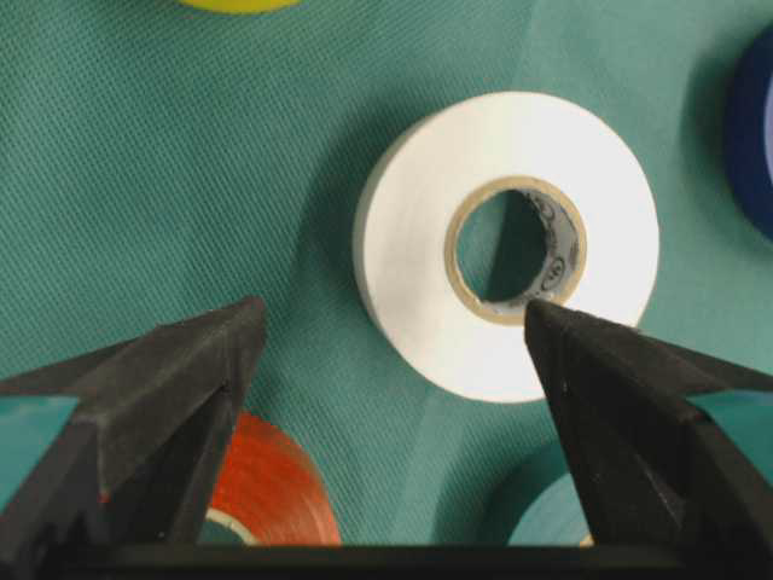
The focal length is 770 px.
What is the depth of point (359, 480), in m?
0.207
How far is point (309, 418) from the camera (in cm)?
20.3
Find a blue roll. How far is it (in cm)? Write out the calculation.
Position in the image: (750, 99)
Endpoints: (748, 47), (748, 218)
Size in pixels = 218 − 47 = 171 px
Real size ≈ 4.8 cm
Depth = focal length × real size ÷ size in pixels = 770 × 4.8 ÷ 171 = 21.6 cm
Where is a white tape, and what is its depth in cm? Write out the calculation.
Position in the image: (533, 144)
Endpoints: (384, 333), (625, 146)
Size in pixels = √((625 − 384)² + (333 − 146)²) = 305 px
Real size ≈ 7.7 cm
Depth = focal length × real size ÷ size in pixels = 770 × 7.7 ÷ 305 = 19.4 cm
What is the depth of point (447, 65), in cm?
19.9
